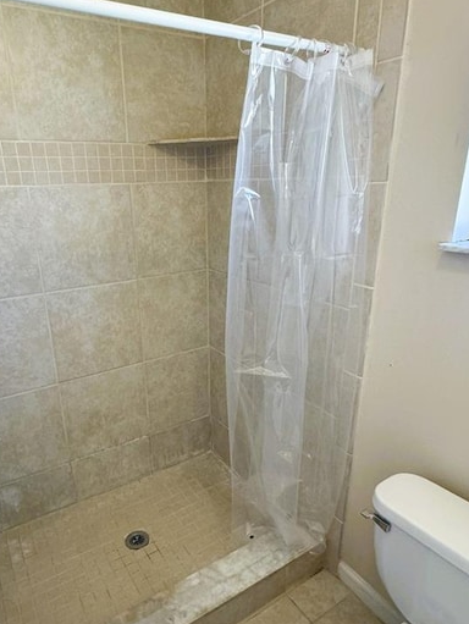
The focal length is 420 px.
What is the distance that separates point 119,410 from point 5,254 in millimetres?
819

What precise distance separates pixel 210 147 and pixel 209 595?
1658mm

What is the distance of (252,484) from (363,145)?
3.80ft

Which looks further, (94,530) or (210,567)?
(94,530)

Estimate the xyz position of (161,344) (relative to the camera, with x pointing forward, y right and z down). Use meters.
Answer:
(1.89, -0.34, 0.16)

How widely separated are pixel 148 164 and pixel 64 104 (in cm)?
36

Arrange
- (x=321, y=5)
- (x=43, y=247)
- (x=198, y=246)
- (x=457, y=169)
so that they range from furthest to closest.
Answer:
(x=198, y=246) → (x=43, y=247) → (x=321, y=5) → (x=457, y=169)

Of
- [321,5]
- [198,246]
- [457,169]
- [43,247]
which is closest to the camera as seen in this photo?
[457,169]

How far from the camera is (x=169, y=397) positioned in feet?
6.47

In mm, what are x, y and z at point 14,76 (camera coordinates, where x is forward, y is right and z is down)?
(1350, -729, -769)

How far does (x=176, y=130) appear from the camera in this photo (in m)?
1.73

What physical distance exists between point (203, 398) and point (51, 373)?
767 millimetres

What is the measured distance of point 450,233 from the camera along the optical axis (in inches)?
41.5

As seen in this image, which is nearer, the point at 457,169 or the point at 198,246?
the point at 457,169

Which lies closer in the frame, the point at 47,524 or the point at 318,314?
the point at 318,314

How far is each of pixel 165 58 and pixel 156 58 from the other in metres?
0.04

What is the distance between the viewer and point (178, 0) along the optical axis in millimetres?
1638

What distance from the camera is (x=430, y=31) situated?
3.35 feet

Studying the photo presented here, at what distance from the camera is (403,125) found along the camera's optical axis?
1104 millimetres

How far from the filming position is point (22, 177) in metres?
1.42

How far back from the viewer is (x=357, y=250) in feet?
4.11

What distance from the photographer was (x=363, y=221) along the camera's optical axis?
48.3 inches

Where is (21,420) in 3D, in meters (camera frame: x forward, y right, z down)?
(1.58, -0.86, 0.44)
